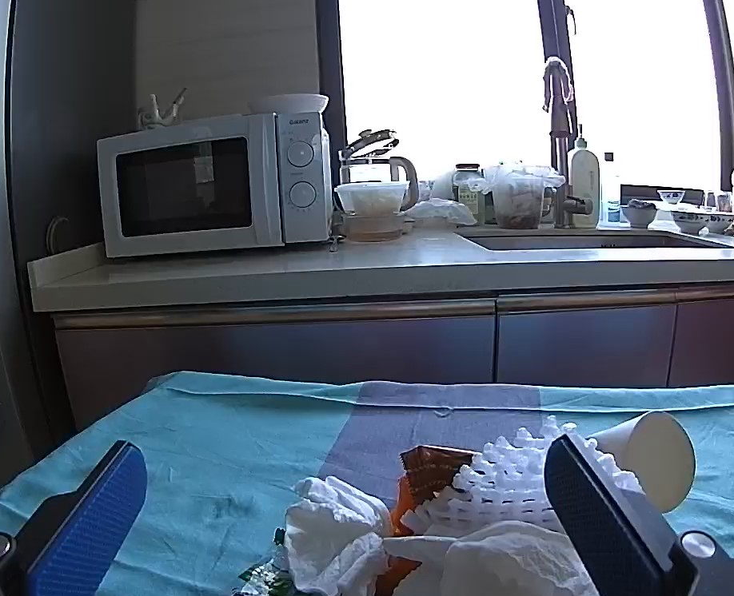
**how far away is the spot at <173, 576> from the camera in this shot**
Its depth is about 22.7 cm.

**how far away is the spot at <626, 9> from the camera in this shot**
Its depth is about 124.4 cm.

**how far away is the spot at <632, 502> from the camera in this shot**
Its depth is about 7.6 cm.

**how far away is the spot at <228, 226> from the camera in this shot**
Its depth is about 86.7 cm.

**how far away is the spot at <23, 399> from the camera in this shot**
Its depth is about 65.1 cm.

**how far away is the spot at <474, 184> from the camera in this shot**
Its depth is about 121.2 cm.

